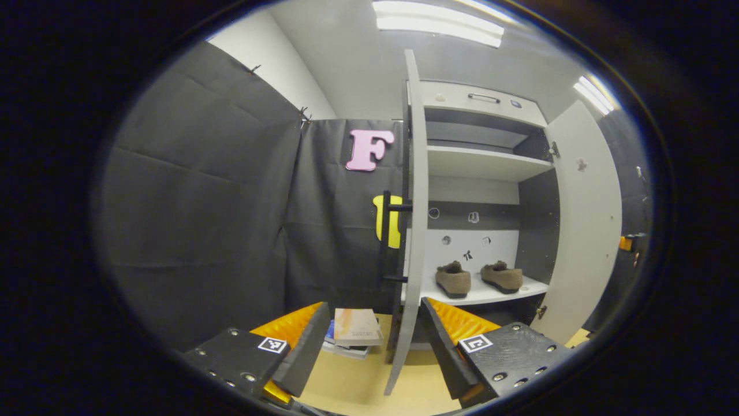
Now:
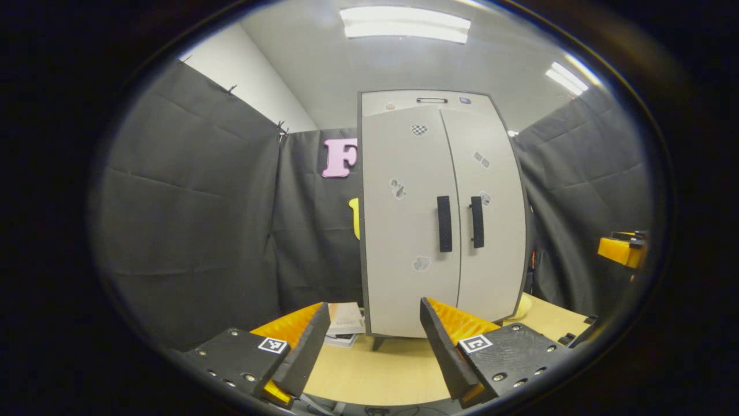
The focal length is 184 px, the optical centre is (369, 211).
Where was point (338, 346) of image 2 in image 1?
[351, 358]
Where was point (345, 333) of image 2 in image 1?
[360, 345]
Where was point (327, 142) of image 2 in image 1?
[353, 132]
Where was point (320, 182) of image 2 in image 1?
[343, 174]
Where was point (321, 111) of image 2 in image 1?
[345, 101]
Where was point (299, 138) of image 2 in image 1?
[322, 126]
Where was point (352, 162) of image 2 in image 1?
[379, 155]
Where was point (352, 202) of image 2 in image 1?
[376, 199]
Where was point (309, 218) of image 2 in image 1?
[327, 212]
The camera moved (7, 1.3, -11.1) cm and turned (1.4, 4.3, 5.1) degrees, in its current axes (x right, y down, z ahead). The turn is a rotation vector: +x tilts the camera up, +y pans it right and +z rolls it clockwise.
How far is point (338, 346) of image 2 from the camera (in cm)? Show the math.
In image 1: (351, 358)
Lens distortion: too large to triangulate
Estimated depth ≈ 56.1 cm
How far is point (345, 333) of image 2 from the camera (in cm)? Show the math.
In image 1: (360, 345)
Lens distortion: too large to triangulate
Estimated depth ≈ 64.4 cm
